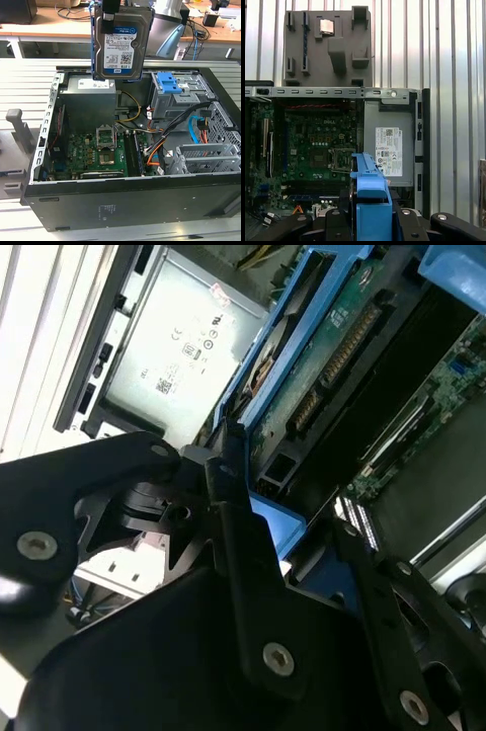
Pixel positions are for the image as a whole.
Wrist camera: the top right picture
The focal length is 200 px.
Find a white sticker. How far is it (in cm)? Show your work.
Location: (388, 150)
Edges: (388, 127), (388, 176)
Size in the image = 176 - 127 = 49 px
Real size ≈ 7.7 cm
Depth = focal length · real size / size in the image = 200 · 7.7 / 49 = 31.4 cm
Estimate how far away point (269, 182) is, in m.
0.45
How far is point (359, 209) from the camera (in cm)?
11.9
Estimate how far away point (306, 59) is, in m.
0.46
